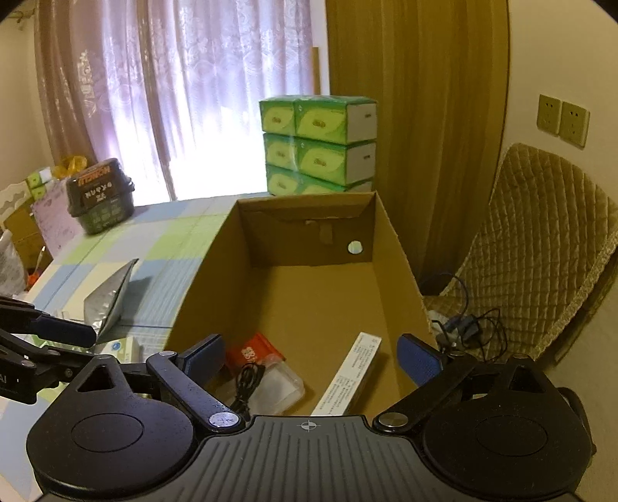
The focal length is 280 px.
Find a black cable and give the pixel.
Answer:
(245, 384)

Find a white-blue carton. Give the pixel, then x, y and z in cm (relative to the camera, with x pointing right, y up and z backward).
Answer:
(120, 348), at (-26.5, -11.5, -33.5)

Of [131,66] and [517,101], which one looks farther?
[131,66]

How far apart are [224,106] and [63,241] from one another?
3.648 ft

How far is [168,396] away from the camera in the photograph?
67 mm

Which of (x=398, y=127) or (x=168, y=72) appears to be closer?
(x=398, y=127)

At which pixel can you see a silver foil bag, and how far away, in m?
(108,297), 0.379 m

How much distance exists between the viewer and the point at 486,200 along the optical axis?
30.14 inches

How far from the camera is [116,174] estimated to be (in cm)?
62.6

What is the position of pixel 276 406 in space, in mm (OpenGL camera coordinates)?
(-32, -145, -276)

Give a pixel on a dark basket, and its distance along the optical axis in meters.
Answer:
[101, 197], 0.609 meters

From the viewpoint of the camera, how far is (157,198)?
5.216ft

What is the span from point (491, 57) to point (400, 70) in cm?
28.2

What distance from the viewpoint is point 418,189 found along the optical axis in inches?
29.63

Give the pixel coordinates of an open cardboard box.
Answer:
(394, 278)

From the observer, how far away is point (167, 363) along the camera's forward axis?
0.081m

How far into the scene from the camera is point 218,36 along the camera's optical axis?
1.087 meters

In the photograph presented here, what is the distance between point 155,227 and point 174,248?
14.4cm

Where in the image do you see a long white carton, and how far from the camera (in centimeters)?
[352, 379], 27.3 centimeters

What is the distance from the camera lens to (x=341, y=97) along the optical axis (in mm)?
468

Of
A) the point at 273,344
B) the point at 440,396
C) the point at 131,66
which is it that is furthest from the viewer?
the point at 131,66

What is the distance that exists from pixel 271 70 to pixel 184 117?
0.542 metres

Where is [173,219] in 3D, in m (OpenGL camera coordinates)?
(-0.341, 0.120, -0.674)
